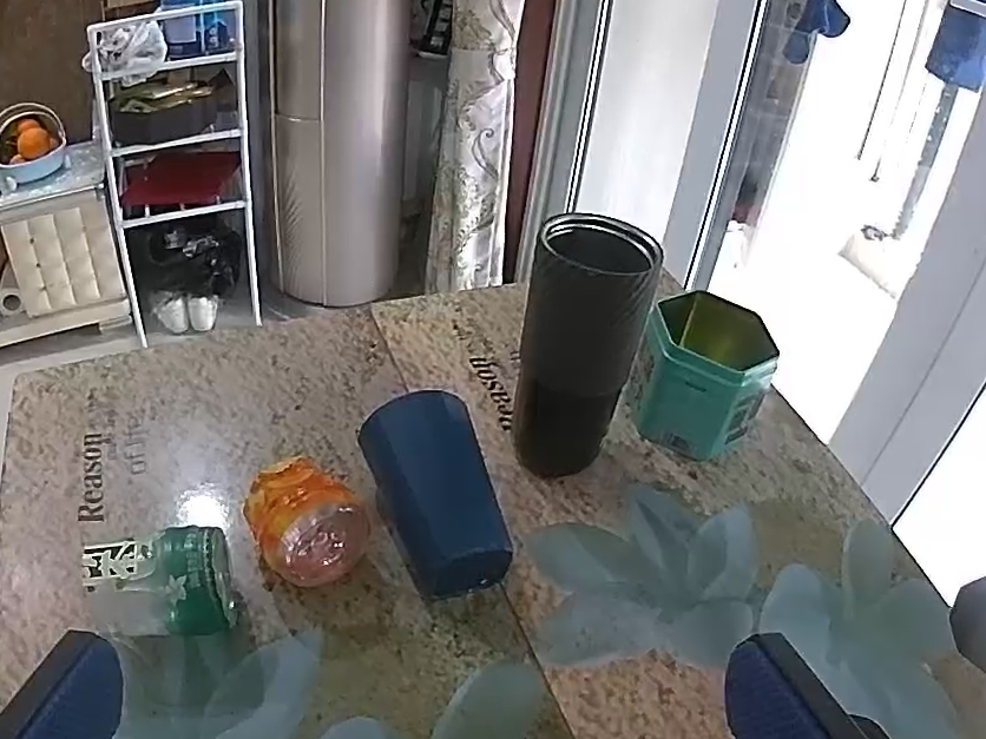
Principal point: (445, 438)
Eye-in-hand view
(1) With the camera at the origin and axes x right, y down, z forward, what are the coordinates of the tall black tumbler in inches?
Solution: (3.7, -1.6, 16.8)
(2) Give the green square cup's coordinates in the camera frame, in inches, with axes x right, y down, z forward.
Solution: (7.9, -1.7, 18.8)
